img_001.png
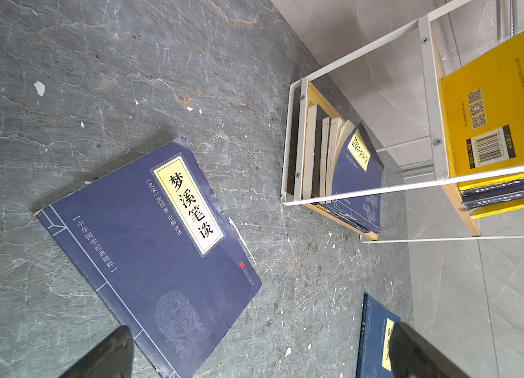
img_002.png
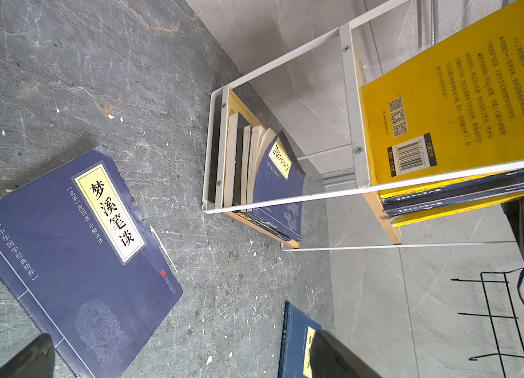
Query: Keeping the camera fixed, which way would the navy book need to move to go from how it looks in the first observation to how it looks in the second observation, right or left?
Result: left
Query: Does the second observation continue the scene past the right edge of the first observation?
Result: yes
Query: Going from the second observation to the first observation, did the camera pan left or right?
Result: left
